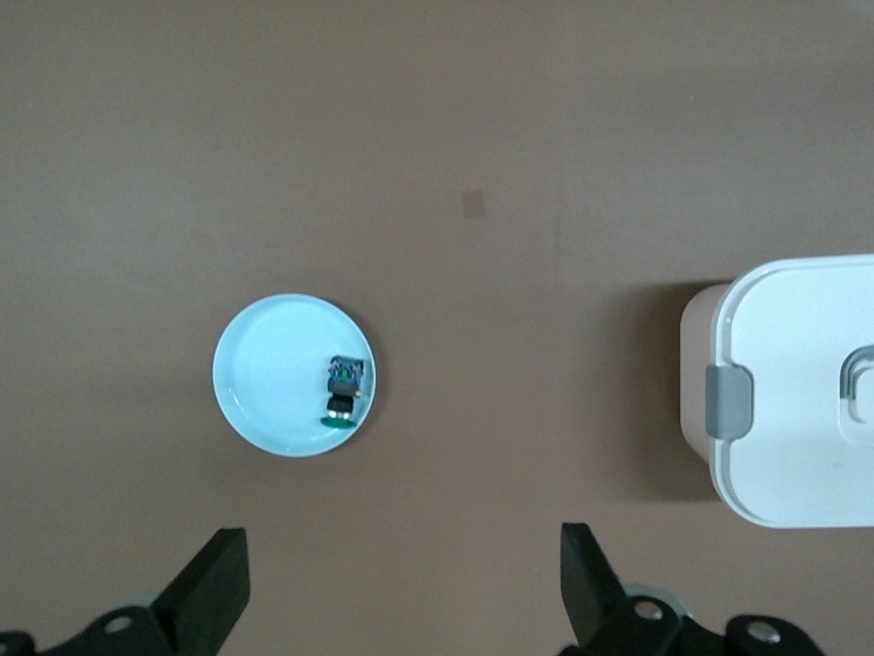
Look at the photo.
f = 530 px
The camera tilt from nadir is 5 degrees.
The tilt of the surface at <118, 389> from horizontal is 0 degrees.
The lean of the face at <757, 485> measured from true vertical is 86 degrees.
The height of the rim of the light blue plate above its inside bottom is 0.6 in.
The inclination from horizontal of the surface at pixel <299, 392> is 1 degree.
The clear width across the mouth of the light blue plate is 6.8 in.
